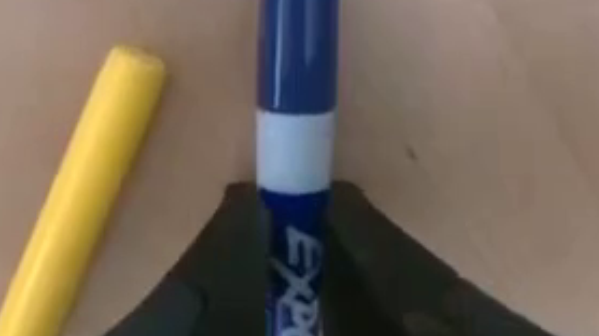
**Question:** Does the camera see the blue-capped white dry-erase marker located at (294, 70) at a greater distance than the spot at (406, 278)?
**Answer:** Yes.

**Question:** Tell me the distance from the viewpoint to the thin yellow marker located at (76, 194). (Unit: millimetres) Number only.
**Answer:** 100

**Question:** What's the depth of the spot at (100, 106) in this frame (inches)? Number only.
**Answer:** 3.9

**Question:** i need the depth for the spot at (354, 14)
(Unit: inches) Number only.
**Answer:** 4.1

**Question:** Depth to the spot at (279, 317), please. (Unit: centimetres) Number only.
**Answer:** 10.4

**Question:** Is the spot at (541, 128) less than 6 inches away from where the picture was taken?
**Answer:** Yes.

